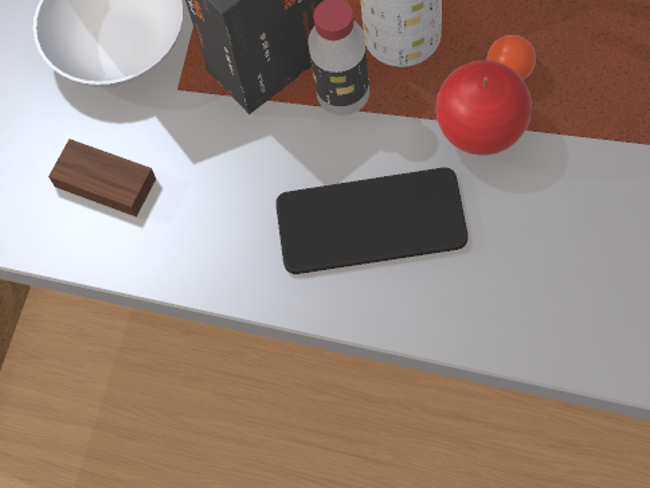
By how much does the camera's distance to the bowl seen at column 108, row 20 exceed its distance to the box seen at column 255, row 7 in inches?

Looks like 6.3 inches.

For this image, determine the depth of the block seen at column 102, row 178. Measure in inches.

I'd say 41.3 inches.

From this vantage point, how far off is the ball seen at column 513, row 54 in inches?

Somewhere near 41.0 inches.

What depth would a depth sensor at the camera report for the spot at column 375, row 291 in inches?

39.8 inches from the camera.

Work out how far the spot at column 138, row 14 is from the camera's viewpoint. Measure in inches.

Somewhere near 44.5 inches.

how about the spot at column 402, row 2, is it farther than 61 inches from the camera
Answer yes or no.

no

